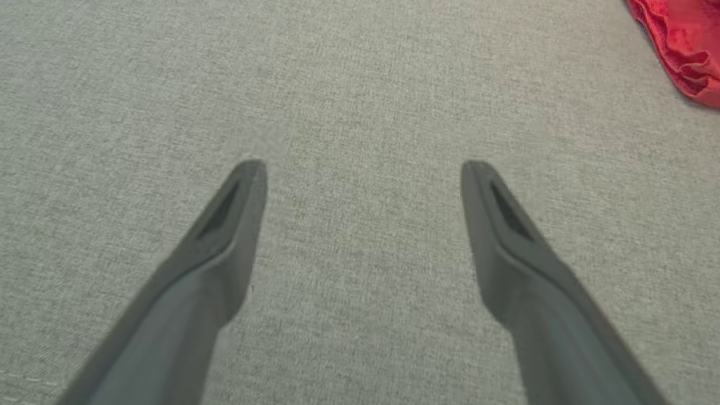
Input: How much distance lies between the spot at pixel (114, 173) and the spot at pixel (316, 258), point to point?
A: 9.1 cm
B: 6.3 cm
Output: A
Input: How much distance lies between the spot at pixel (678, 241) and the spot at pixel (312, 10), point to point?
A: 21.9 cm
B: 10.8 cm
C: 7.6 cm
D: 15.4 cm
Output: A
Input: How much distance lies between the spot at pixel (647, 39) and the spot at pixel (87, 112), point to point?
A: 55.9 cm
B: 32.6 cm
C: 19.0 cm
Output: B
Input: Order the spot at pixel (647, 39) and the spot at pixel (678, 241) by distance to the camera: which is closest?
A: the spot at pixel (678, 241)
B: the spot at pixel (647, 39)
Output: A
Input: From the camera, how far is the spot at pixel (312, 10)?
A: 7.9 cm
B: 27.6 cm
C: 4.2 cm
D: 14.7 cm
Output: B
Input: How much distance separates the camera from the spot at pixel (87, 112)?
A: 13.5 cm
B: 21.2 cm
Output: B
